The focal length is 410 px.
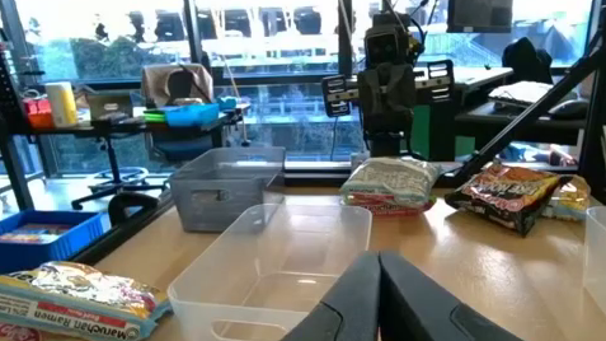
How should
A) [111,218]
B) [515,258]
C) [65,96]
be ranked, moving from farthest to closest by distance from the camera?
[65,96]
[111,218]
[515,258]

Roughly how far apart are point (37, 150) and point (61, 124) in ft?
7.453

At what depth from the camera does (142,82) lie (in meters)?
3.327

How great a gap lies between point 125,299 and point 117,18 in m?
3.714

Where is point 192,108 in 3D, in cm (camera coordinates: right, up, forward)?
(-54.6, 30.5, 212.5)

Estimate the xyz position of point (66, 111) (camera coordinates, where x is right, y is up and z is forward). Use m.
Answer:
(-1.206, 0.299, 2.222)

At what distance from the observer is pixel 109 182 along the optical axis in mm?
3591

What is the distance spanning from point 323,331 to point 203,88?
11.174 feet

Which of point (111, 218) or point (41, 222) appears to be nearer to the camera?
point (111, 218)

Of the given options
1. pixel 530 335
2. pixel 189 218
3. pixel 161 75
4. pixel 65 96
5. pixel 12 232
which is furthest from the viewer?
pixel 161 75

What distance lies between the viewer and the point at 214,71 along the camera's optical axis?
11.761 ft

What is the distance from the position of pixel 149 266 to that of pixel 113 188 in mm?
3236

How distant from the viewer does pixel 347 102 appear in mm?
598

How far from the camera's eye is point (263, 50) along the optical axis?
137.14 inches

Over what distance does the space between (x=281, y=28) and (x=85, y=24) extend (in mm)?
1623

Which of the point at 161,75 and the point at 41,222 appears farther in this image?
the point at 161,75

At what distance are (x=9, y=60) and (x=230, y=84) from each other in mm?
1707

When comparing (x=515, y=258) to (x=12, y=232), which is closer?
(x=515, y=258)

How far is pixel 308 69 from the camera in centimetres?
347.4

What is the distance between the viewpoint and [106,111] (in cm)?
235.3

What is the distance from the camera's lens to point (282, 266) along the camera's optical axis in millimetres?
500

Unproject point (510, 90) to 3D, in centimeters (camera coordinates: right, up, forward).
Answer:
(63.9, 24.5, 123.0)

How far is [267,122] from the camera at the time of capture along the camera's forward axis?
3638mm
